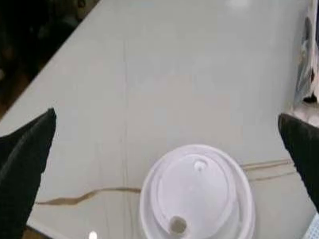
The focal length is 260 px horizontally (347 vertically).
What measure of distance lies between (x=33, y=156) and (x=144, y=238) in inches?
5.56

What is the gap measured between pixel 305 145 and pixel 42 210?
236 millimetres

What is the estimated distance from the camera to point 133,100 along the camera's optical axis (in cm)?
32.0

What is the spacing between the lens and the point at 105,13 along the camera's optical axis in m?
0.49

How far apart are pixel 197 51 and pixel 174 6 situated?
0.12 m

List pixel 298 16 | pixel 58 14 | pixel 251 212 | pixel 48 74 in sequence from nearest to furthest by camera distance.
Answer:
pixel 251 212
pixel 298 16
pixel 48 74
pixel 58 14

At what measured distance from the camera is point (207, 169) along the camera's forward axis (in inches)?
8.47

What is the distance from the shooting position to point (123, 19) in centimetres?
46.0

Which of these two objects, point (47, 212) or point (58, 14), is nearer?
point (47, 212)

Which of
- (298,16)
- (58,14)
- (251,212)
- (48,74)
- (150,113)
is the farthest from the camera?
(58,14)

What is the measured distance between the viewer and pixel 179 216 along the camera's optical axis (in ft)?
0.64

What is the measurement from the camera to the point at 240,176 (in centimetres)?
22.0

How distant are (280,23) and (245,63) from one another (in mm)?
80

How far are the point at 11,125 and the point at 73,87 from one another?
0.307ft

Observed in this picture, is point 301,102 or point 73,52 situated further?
point 73,52

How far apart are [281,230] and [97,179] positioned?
16.6 centimetres

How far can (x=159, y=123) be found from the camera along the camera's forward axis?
0.944 feet

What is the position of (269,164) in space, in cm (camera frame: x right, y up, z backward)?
(9.6, -2.9, -23.3)

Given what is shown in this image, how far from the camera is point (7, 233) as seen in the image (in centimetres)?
7.4

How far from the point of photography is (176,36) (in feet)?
1.27

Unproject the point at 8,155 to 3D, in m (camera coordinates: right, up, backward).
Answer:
(-0.050, -0.009, -0.081)

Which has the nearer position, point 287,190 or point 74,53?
point 287,190

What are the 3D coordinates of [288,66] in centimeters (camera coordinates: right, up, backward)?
(14.5, 4.5, -30.0)
